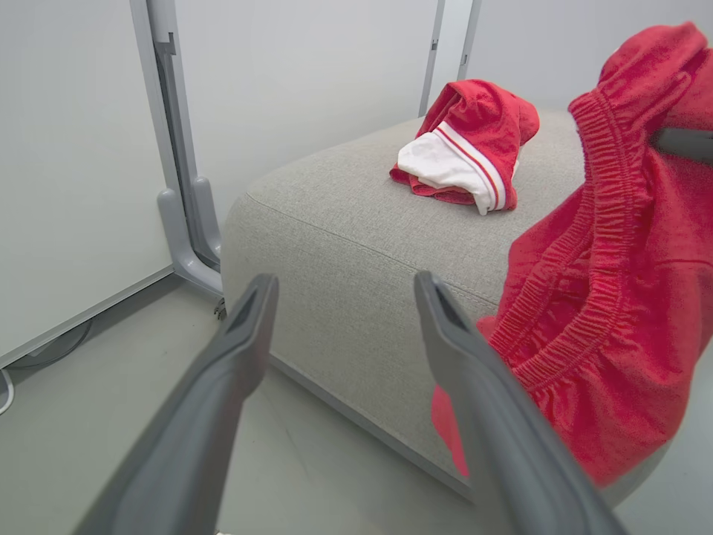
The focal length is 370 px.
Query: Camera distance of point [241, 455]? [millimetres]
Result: 532 mm
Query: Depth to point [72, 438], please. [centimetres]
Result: 52.8 cm
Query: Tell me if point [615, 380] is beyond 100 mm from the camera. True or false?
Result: True
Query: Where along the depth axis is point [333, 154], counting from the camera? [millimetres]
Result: 563 mm
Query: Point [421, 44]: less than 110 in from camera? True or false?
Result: True
